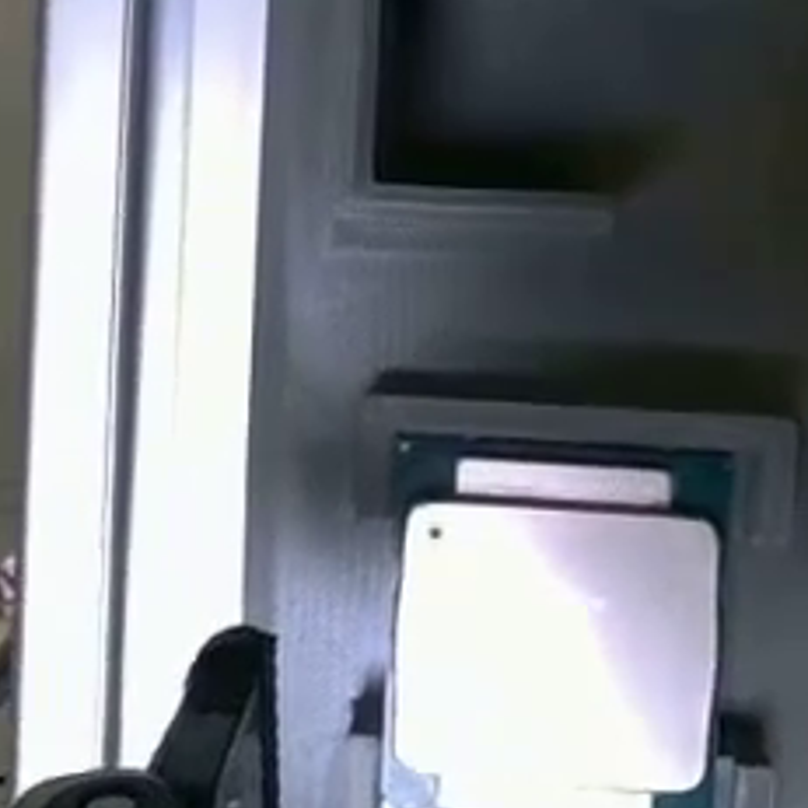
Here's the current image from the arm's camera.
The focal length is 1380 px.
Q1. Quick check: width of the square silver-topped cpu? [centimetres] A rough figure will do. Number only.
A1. 4

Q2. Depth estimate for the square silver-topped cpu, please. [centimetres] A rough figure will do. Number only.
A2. 18

